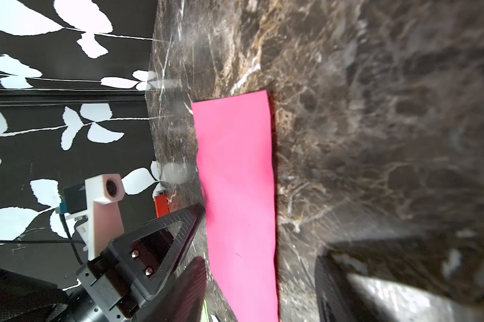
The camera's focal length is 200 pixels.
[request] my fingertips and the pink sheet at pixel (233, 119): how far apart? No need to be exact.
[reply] 93 mm
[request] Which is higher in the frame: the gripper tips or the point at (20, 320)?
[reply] the gripper tips
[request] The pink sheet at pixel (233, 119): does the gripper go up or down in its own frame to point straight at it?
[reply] up
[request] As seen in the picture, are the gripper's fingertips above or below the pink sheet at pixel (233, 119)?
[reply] below
